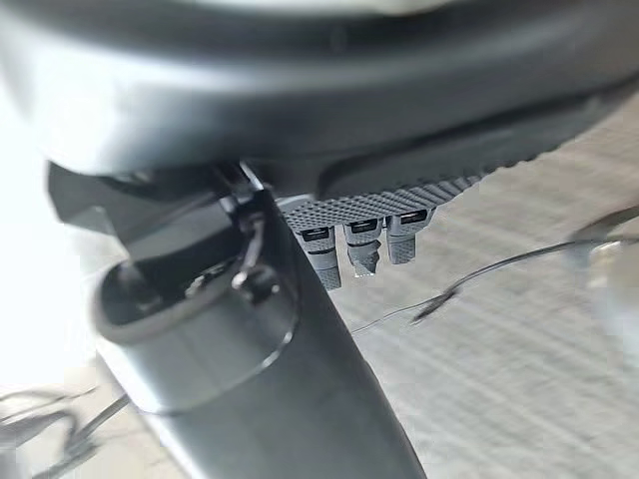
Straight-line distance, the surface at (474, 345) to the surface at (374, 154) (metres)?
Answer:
0.676 m
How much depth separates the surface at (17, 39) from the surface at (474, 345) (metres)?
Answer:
0.576 m
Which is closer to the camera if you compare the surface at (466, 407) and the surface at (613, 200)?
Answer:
The surface at (613, 200)
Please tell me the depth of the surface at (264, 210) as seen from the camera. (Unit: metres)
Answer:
0.061 m
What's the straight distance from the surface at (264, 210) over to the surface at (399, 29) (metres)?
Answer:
0.038 m
